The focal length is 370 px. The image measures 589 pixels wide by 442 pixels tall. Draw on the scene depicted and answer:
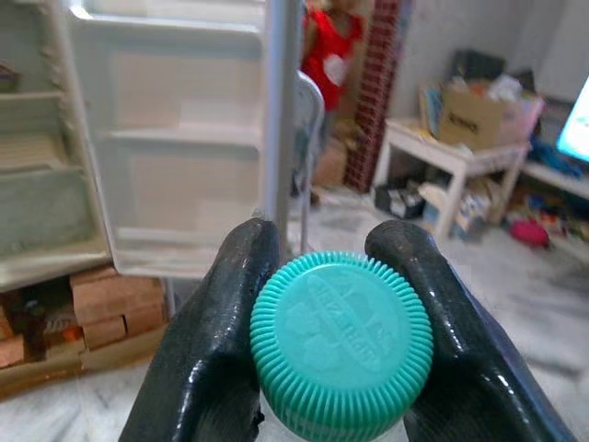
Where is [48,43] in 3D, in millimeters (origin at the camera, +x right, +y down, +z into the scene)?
(-580, -409, 884)

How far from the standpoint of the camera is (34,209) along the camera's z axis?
3.099ft

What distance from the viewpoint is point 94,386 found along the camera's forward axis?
0.97 meters

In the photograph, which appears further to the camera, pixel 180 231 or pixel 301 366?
pixel 180 231

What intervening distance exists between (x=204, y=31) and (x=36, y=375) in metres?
0.92

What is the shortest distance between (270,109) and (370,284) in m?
0.69

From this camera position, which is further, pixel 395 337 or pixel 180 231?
pixel 180 231

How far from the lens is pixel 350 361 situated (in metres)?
0.06

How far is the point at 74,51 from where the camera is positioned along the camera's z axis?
2.154 ft

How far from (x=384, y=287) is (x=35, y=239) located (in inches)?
45.14

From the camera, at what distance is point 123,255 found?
0.87 m

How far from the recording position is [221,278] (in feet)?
0.23

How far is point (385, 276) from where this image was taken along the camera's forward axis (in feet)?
0.23

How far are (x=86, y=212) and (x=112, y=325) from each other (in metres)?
0.32

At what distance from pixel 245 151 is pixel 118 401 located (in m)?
0.71

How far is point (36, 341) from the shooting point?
101.7 centimetres

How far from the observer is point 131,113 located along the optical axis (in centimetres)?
77.4

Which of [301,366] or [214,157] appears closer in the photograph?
[301,366]

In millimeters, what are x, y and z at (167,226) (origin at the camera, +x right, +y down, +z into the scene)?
(-305, 23, 902)

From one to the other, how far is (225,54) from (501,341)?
2.449ft

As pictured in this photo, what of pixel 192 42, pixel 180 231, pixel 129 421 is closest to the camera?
pixel 129 421

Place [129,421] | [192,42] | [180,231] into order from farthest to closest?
[180,231]
[192,42]
[129,421]

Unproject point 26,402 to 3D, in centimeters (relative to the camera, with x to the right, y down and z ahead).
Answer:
(-66.5, 46.5, 93.2)
